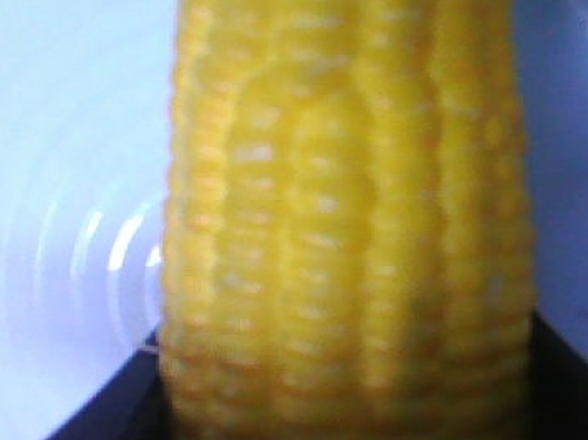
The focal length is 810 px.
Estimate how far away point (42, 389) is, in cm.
15.0
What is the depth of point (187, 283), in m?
0.091
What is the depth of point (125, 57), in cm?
14.3
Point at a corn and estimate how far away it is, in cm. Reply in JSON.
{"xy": [348, 288], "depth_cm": 8.4}
